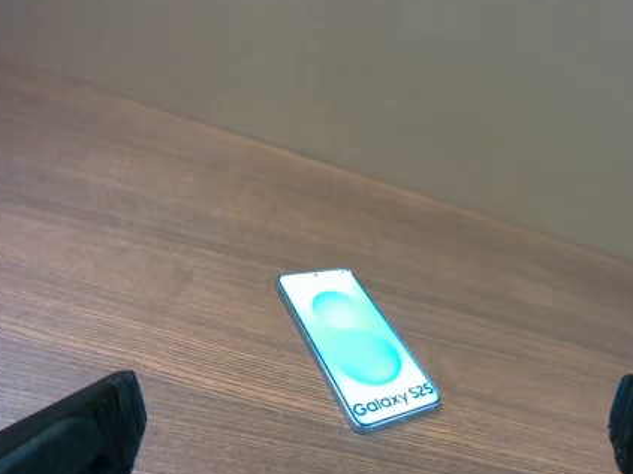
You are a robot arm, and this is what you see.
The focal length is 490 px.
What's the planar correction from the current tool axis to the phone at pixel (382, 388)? 0.2 centimetres left / 16.9 centimetres down.
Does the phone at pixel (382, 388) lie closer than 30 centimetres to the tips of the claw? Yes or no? Yes.
